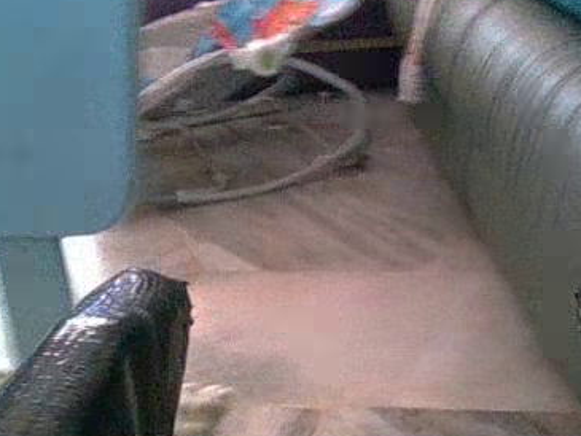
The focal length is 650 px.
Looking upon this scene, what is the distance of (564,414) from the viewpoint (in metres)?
0.78

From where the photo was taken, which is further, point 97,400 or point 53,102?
point 53,102

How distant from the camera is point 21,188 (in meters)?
0.37

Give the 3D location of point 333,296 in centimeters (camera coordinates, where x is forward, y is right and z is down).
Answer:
(99.7, 6.8, 12.4)

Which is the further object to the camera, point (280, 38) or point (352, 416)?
point (280, 38)

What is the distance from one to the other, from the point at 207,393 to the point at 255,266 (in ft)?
2.33

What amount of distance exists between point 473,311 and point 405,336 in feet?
0.38

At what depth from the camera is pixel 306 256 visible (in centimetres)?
109.6

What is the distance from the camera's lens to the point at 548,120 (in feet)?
2.25

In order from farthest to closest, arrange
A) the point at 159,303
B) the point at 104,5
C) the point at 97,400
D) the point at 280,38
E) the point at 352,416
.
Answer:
the point at 280,38
the point at 352,416
the point at 104,5
the point at 159,303
the point at 97,400

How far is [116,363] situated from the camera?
7.0 centimetres

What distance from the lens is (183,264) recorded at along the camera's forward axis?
110.4 cm

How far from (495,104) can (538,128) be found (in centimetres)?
12.1

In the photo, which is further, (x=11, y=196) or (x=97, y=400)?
(x=11, y=196)

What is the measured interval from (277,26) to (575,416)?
0.97m

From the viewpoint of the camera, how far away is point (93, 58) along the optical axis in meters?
0.35

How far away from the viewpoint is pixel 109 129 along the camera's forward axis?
36.0cm

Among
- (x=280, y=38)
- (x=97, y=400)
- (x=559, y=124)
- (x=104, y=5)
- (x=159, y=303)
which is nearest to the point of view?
(x=97, y=400)

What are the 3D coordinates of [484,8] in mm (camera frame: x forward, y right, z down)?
(914, 277, -297)

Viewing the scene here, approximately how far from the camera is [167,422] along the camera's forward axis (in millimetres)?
94

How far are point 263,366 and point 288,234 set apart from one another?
324mm

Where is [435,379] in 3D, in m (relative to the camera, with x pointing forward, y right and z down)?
(0.846, 0.195, 0.218)

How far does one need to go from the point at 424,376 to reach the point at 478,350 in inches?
3.53
